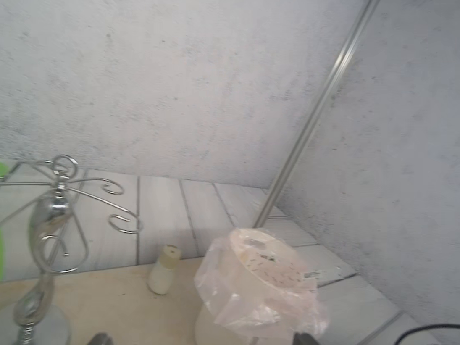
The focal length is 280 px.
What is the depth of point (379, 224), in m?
0.75
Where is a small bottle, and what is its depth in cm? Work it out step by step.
Position in the image: (161, 275)
Opposite edges: (155, 292), (173, 245)
Apparent size = sqrt((173 - 155)^2 + (292 - 245)^2) = 50 px
Physical size: about 11.9 cm
Distance from the camera = focal length * physical size / apparent size = 280 * 11.9 / 50 = 66.6 cm
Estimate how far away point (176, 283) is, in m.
0.77
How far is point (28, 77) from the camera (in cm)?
46.3
